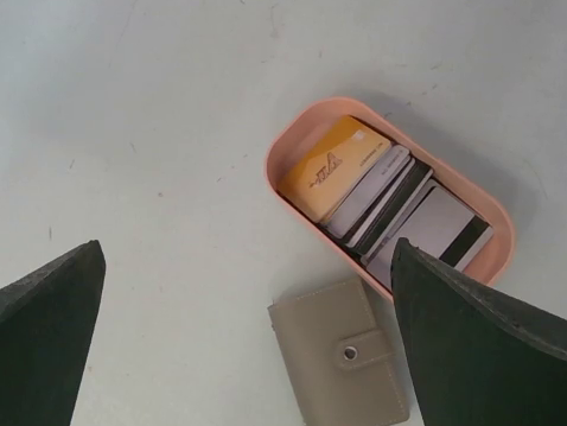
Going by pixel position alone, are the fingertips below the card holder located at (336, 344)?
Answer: No
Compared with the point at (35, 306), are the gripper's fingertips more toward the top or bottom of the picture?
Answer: Top
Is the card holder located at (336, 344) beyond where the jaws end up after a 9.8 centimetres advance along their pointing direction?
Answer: No
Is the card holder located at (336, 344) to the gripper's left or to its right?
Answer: right
